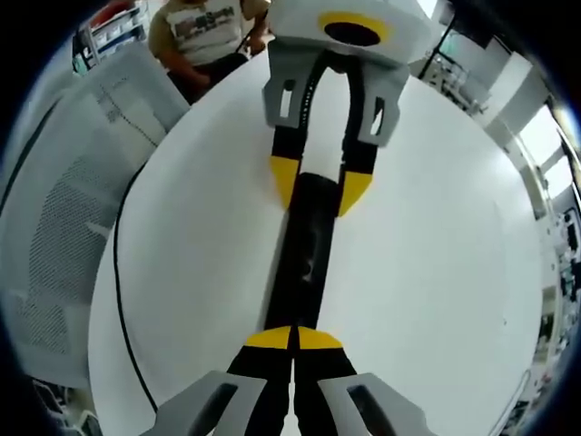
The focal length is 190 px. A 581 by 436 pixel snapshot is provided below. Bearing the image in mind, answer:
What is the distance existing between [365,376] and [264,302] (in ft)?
0.353

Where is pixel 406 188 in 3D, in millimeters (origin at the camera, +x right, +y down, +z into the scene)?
(134, -53, 193)

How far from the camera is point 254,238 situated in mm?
161

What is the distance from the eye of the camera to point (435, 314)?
15.0cm

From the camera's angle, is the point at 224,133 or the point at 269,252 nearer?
the point at 269,252

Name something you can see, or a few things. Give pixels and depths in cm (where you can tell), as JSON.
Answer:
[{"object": "person", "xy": [204, 36]}, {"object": "cable", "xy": [119, 300]}, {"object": "table", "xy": [436, 272], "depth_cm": 16.4}]

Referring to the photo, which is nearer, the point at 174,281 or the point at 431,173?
the point at 174,281

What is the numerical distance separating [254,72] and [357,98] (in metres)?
0.275

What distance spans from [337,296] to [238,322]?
8.4 cm

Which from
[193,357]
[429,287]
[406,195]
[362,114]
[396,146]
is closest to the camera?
[362,114]

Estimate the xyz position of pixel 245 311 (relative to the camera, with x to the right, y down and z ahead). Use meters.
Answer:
(-0.037, 0.063, 0.143)

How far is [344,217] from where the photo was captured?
0.568ft

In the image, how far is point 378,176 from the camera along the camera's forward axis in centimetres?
19.3

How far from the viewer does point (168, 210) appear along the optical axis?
16.2 cm

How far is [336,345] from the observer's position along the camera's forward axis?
8.0 centimetres

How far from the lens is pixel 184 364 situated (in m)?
0.121

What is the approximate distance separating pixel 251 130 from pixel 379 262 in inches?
7.84

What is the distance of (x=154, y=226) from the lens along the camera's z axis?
15.6 centimetres
